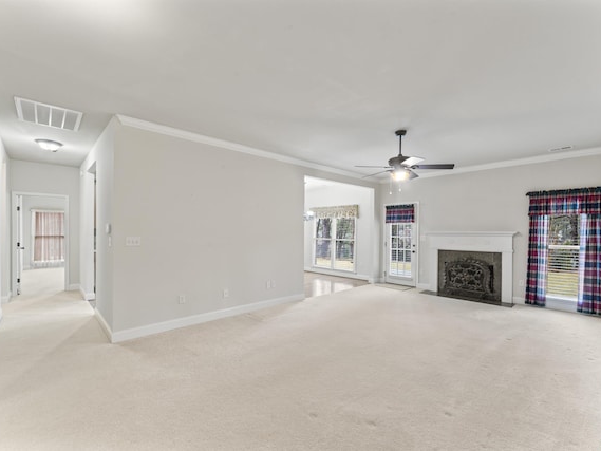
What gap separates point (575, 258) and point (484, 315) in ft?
6.23

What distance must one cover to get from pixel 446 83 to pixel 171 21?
229cm

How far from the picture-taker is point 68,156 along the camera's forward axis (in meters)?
5.50

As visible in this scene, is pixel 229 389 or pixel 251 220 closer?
pixel 229 389

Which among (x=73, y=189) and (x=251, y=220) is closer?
(x=251, y=220)

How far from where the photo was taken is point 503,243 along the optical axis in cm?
586

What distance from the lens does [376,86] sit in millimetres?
2857

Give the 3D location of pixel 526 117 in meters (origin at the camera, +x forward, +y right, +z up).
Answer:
(3.66, 2.61, 1.25)

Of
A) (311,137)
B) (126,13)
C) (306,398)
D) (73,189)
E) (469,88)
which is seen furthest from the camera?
(73,189)

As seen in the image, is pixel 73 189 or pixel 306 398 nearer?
pixel 306 398

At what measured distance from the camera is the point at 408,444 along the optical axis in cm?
193

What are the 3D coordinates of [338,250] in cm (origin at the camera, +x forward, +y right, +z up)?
(902, 109, -73)

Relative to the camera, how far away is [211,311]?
4424 millimetres

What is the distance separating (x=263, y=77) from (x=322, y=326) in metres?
3.12

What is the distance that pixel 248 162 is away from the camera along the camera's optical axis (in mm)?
4937

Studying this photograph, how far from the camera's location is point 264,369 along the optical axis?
291cm

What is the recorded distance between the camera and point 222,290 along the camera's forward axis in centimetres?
456

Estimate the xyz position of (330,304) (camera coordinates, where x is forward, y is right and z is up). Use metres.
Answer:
(5.47, 0.51, -1.39)

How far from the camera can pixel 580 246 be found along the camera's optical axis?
16.8 feet

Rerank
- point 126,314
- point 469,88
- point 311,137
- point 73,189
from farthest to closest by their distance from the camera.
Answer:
point 73,189, point 311,137, point 126,314, point 469,88

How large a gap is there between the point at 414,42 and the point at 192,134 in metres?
3.05

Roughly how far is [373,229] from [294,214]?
9.37ft

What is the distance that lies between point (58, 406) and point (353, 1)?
3.40m
